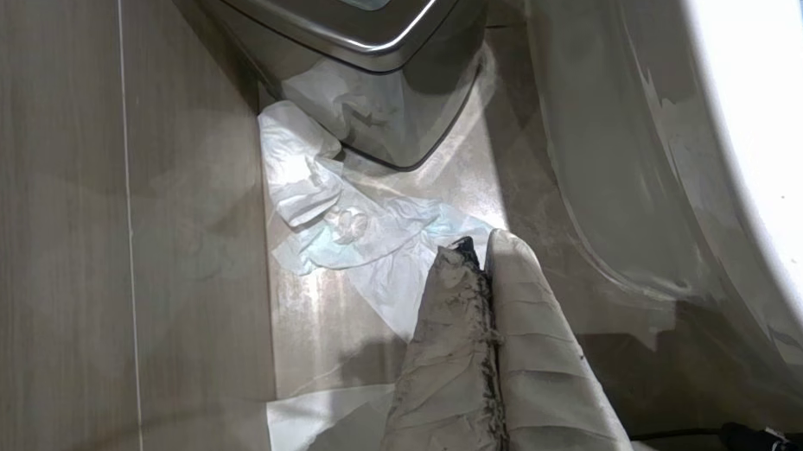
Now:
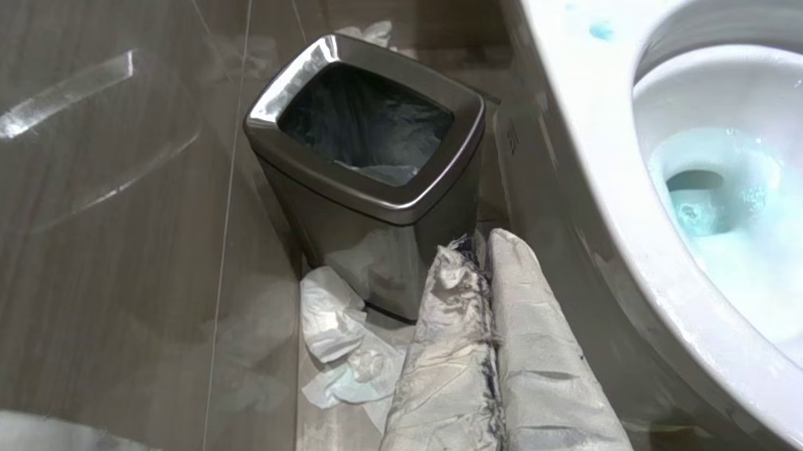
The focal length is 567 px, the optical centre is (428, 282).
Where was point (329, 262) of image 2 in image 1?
[289, 92]
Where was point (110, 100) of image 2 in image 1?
out of view
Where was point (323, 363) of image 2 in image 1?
[294, 225]
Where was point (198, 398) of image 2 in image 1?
[119, 338]
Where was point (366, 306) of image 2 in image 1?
[343, 148]
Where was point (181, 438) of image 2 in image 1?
[100, 401]
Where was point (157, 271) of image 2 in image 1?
[0, 196]
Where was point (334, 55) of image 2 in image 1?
out of view
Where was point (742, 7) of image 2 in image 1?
out of view
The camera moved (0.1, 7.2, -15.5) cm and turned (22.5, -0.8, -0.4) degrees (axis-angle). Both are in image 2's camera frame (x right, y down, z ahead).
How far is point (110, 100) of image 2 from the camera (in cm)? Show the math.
Same point in image 1: out of view, so can't triangulate
Depth by eye ≈ 37.4 cm
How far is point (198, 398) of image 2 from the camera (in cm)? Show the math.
Same point in image 1: (119, 338)
Lens distortion: small
Corrected for the turn = (119, 338) rotated by (-22.5, 0.8, 0.4) degrees = (90, 581)
Parallax in y = 581 − 398 = 183 px
Pixels from centre = 581 − 282 = 299 px
Depth = (focal length × move down − pixels from centre × move ahead) ÷ parallax = (567 × 7.2 − 299 × (-15.5)) ÷ 183 = (4082.4 − (-4634.5)) ÷ 183 = 8716.9 ÷ 183 = 47.6 cm
